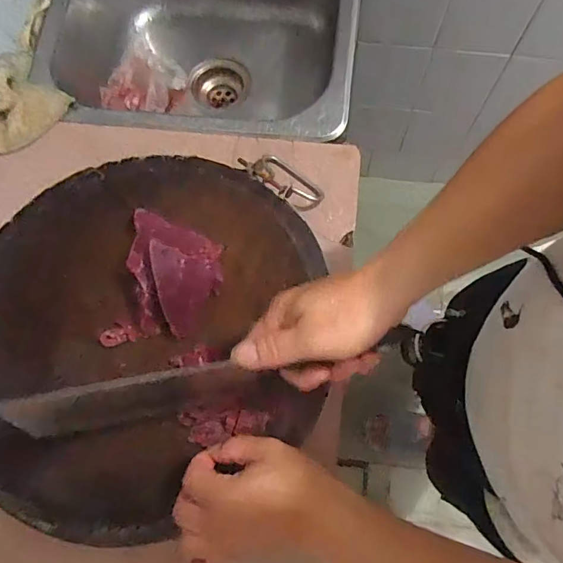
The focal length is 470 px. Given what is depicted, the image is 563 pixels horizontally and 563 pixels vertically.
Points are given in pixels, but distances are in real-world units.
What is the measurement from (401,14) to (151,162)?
56.4 cm

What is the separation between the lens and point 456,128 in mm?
1054

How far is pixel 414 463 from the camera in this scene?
1.205 m

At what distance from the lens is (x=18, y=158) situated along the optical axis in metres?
0.586

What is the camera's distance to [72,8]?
2.403 feet

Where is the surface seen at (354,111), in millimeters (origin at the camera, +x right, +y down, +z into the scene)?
(170, -394, 1059)

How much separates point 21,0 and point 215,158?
12.78 inches

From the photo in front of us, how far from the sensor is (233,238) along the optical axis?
487mm

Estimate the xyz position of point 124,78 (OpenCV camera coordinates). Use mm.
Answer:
(-233, -305, 709)

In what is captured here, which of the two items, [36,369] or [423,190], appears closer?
[36,369]

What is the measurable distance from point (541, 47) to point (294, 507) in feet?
2.849

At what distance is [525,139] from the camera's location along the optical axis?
11.49 inches

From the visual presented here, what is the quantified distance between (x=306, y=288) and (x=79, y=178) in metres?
0.308

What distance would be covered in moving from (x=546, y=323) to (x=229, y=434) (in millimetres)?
280

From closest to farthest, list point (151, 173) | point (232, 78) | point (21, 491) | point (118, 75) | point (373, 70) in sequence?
point (21, 491) → point (151, 173) → point (118, 75) → point (232, 78) → point (373, 70)

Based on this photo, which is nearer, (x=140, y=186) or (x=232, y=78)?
(x=140, y=186)

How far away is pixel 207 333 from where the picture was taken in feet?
1.495

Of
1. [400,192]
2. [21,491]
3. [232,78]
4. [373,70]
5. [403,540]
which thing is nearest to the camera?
[403,540]

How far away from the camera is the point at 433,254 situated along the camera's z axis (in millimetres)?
313

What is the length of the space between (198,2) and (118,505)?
711mm

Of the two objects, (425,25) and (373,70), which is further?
(373,70)

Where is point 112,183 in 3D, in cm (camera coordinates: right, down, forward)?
(-17.9, -10.7, 51.5)

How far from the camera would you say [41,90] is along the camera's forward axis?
0.595 m
